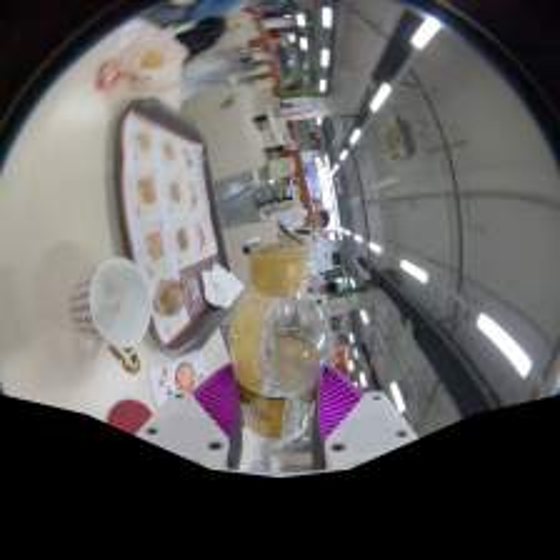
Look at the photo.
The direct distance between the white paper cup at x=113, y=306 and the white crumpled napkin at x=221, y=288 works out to 29 cm.
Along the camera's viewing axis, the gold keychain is 16 cm out.
